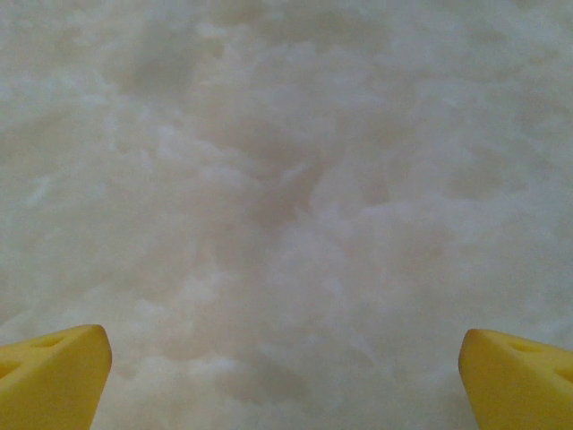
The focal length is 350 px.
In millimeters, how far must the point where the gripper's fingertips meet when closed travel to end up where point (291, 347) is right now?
31

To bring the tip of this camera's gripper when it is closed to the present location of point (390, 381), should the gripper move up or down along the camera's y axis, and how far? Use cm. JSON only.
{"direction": "down", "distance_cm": 1.9}

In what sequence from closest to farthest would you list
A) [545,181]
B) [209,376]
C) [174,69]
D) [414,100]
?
[209,376] < [545,181] < [414,100] < [174,69]

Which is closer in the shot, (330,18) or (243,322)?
(243,322)

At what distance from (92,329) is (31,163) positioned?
126 mm

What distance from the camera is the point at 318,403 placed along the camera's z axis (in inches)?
4.45

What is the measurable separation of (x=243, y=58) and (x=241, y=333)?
0.505 ft

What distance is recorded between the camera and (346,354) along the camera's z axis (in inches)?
4.72

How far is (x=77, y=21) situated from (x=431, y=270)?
10.48 inches

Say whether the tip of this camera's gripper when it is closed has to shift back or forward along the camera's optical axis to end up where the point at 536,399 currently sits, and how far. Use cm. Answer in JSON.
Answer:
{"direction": "back", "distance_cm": 2.6}

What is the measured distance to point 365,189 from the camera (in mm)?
153

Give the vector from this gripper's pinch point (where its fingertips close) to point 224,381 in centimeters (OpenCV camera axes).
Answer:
(-2.0, 2.1, 2.4)

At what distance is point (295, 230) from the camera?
145mm

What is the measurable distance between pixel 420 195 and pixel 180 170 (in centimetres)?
10.8

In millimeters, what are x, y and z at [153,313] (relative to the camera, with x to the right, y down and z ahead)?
(-47, 36, 131)

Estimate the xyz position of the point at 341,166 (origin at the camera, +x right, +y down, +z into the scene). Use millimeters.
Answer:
(28, -23, 160)

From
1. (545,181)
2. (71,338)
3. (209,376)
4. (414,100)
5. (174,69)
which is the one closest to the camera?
(71,338)

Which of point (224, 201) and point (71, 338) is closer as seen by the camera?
point (71, 338)

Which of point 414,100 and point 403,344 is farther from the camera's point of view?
point 414,100

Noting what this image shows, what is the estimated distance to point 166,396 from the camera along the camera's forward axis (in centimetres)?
11.7

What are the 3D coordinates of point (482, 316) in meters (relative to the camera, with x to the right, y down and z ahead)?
(0.071, 0.035, 0.123)

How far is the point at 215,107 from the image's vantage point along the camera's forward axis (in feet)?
0.604

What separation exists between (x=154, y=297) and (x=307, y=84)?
131 millimetres

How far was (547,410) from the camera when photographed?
65 millimetres

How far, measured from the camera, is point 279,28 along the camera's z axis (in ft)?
0.706

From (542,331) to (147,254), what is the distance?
0.148 meters

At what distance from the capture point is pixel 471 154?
15.9 cm
